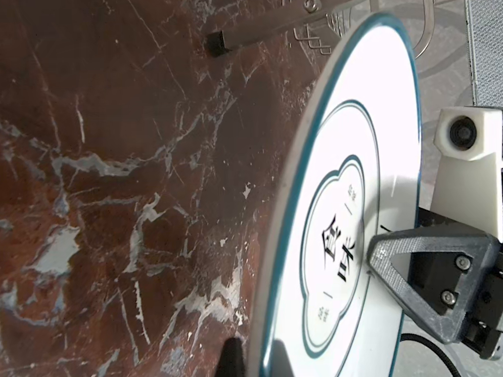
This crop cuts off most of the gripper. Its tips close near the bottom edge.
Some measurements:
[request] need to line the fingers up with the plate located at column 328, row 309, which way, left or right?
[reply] right
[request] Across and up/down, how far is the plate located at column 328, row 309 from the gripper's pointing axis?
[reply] right: 0.029 m; down: 0.029 m
